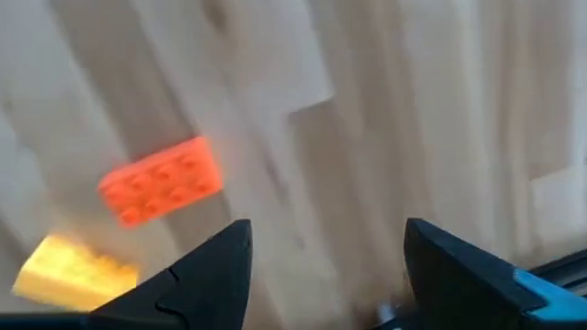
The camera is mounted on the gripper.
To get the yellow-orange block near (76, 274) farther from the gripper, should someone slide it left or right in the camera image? left
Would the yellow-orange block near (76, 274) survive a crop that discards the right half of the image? yes
